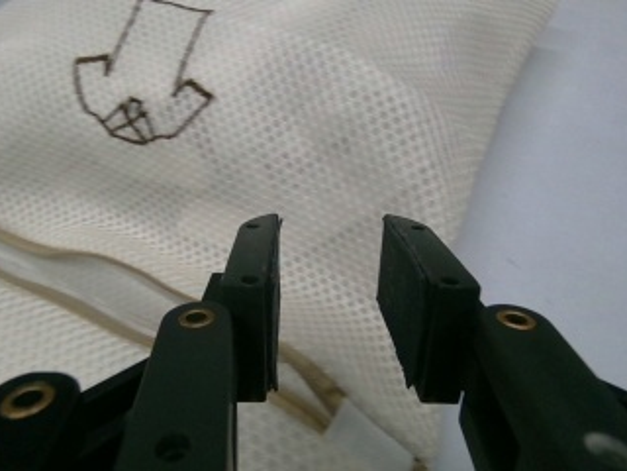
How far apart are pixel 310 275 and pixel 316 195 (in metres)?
0.030

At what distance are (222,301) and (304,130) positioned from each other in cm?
9.7

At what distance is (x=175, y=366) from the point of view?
0.059m

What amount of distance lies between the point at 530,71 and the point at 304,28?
15.9cm

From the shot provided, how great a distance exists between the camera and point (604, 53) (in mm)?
266

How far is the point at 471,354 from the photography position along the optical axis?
75mm

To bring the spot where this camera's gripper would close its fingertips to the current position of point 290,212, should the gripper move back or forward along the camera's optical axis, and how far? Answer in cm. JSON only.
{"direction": "forward", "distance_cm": 4.6}

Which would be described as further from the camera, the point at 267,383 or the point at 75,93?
the point at 75,93

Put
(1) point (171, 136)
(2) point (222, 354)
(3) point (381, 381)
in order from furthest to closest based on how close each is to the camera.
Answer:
(1) point (171, 136) > (3) point (381, 381) > (2) point (222, 354)

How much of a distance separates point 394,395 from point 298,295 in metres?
0.046

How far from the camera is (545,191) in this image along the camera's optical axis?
0.649ft

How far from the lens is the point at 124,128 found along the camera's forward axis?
167mm

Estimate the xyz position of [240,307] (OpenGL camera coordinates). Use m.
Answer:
(-0.013, -0.013, -0.076)

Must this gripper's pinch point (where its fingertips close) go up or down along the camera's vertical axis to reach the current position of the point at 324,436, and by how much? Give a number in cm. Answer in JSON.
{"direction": "down", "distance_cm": 5.3}

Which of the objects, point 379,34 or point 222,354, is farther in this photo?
point 379,34

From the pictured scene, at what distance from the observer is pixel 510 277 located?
0.170 metres

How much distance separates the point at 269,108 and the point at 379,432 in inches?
4.58

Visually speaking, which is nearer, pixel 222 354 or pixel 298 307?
pixel 222 354

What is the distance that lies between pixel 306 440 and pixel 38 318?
111 mm

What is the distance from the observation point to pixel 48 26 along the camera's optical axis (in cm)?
17.8

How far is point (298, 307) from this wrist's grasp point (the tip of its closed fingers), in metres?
0.039

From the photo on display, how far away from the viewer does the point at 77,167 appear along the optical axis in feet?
0.568

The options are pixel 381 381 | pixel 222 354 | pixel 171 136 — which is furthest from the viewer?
pixel 171 136

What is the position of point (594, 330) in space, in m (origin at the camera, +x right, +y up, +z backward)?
(0.103, -0.035, -0.160)

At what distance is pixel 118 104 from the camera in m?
0.167

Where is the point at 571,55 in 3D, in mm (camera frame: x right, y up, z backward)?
(156, 108, -264)

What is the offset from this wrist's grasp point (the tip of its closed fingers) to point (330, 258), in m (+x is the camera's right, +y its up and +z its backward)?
(0.002, 0.001, -0.039)
